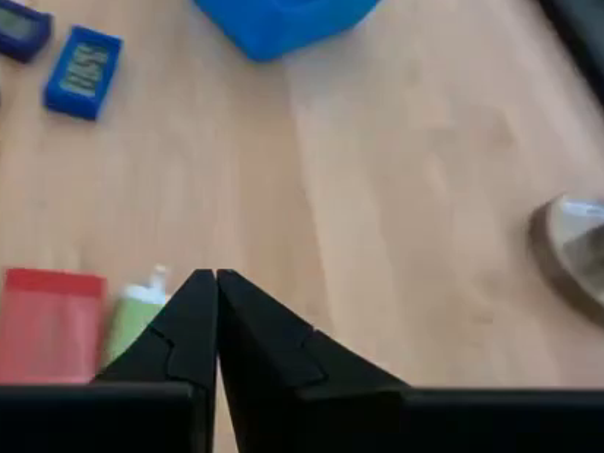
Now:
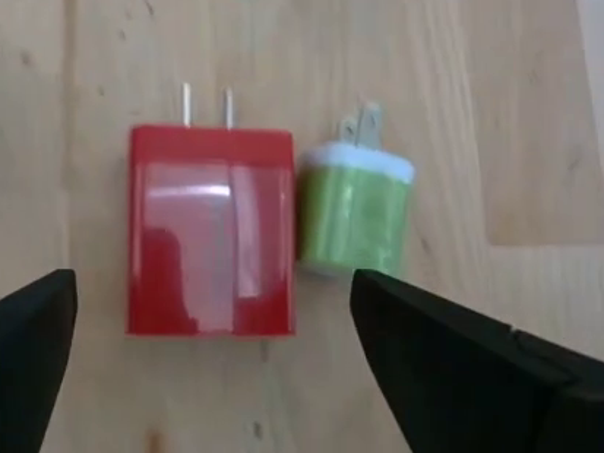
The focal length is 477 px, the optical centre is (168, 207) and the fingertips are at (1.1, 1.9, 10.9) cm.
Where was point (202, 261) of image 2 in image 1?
[36, 350]
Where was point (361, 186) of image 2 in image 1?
[143, 310]
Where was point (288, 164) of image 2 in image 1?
[98, 295]
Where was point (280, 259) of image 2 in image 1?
[85, 351]
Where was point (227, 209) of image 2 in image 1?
[57, 319]
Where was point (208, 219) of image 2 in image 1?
[43, 325]
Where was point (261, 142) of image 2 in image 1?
[84, 282]
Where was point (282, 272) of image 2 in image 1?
[86, 359]
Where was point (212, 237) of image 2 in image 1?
[44, 335]
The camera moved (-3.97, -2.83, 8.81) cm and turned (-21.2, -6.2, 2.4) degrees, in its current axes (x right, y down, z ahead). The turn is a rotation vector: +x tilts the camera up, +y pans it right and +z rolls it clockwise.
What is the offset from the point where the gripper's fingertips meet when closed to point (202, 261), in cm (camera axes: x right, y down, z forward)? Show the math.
Same point in image 1: (36, 350)
Lens distortion: small
Corrected for the turn = (36, 350) rotated by (21.2, 6.2, -2.4) degrees = (97, 172)
Shift in x = 97 − 202 = -105 px
Pixels from centre = 97 − 168 = -71 px
Depth = (focal length × move right − pixels from centre × move ahead) ÷ shift = (477 × (-3.97) − (-71) × 8.81) ÷ (-105) = (-1893.69 − (-625.51)) ÷ (-105) = -1268.18 ÷ (-105) = 12.1 cm
Right of the camera = (x − centre x) × depth ÷ focal length = (202 − 168) × 12.1 ÷ 477 = 0.9 cm
Down from the camera = (y − centre y) × depth ÷ focal length = (261 − 207) × 12.1 ÷ 477 = 1.4 cm
From the fingertips = (right, down, depth) − fingertips = (0.9, 1.4, 12.1) − (1.1, 1.9, 10.9) = (-0.2, -0.5, 1.2) cm
If I closed now, would that point be between the fingertips? maybe
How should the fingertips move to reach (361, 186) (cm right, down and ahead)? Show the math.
Same point in image 1: (143, 310)
Lens distortion: small
Corrected for the turn = (143, 310) rotated by (21.2, 6.2, -2.4) degrees = (196, 131)
Shift in x = 196 − 361 = -165 px
Pixels from centre = 196 − 168 = 28 px
Depth = (focal length × move right − pixels from centre × move ahead) ÷ shift = (477 × (-3.97) − 28 × 8.81) ÷ (-165) = (-1893.69 − 246.68) ÷ (-165) = -2140.37 ÷ (-165) = 13.0 cm
Right of the camera = (x − centre x) × depth ÷ focal length = (361 − 168) × 13.0 ÷ 477 = 5.3 cm
Down from the camera = (y − centre y) × depth ÷ focal length = (186 − 207) × 13.0 ÷ 477 = -0.6 cm
From the fingertips = (right, down, depth) − fingertips = (5.3, -0.6, 13.0) − (1.1, 1.9, 10.9) = (4.2, -2.5, 2.1) cm
If I closed now, would that point be between the fingertips? no
